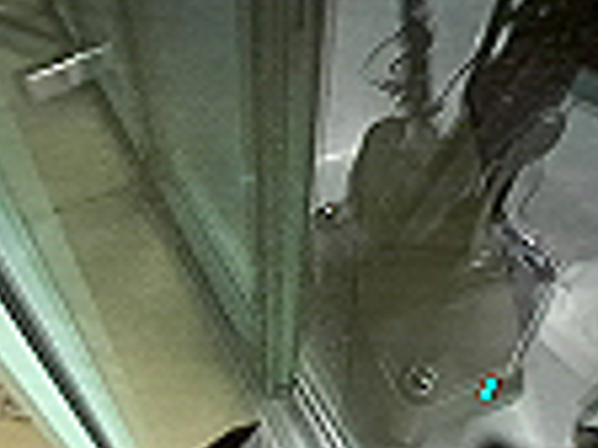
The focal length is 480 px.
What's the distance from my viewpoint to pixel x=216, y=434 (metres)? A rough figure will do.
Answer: It's about 1.17 metres away.
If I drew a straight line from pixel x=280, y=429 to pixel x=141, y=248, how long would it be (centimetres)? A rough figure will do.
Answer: Looks like 57 centimetres.
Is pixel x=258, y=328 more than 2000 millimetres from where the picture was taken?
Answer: no
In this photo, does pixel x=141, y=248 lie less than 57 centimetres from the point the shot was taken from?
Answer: no
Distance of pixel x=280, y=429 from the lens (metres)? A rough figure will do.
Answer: Depth: 1.17 metres.
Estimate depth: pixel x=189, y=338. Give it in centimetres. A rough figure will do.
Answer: 129 centimetres, roughly.
